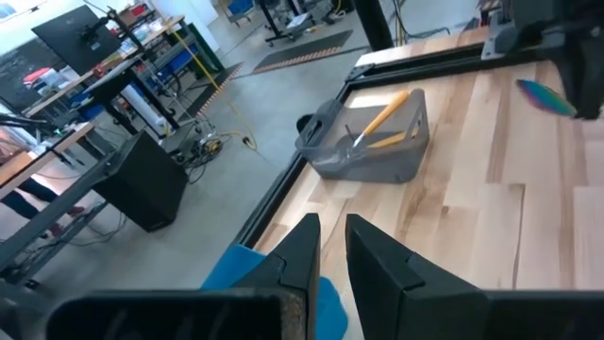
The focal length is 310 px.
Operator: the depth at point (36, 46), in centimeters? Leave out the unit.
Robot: 397.7
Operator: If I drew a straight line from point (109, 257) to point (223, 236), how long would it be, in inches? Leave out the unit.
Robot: 45.5
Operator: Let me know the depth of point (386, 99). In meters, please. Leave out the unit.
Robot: 0.636
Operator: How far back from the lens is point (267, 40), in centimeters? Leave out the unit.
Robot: 480.7
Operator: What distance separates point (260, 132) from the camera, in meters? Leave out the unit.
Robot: 2.792
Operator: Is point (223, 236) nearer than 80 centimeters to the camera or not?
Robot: no
